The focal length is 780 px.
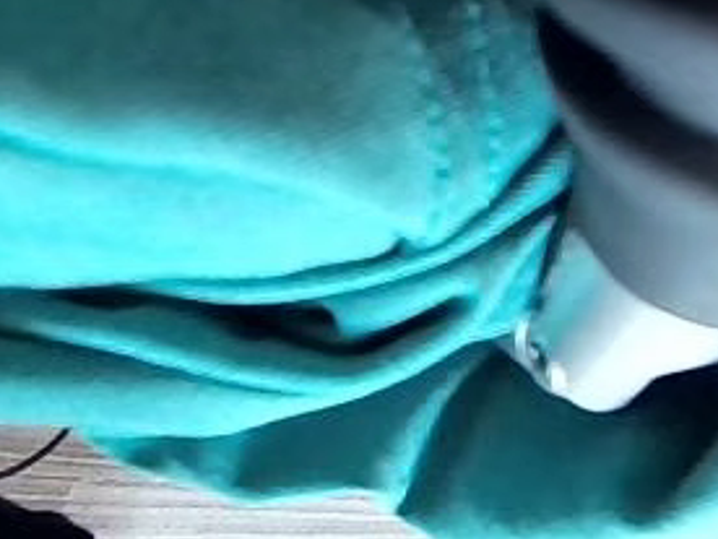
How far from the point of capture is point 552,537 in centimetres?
9.1

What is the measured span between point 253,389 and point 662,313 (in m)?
0.044

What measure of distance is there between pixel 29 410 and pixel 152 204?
3.2 centimetres

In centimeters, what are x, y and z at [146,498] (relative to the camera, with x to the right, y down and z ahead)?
(-23.6, 25.7, 93.7)

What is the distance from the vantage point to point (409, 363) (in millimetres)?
86

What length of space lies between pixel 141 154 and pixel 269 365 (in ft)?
0.090

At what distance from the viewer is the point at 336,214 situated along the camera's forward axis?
7.3 centimetres

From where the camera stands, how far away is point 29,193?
0.249 ft

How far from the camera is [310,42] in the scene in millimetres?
70

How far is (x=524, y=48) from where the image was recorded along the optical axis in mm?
73

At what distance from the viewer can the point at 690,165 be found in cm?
6.0

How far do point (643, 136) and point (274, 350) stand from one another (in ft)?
0.148

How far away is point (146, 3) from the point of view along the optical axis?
70 millimetres

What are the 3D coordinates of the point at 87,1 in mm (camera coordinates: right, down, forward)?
(-24, -24, 71)

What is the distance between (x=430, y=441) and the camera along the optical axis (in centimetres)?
9.9

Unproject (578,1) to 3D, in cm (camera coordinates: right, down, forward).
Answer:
(1.7, -2.1, 5.8)
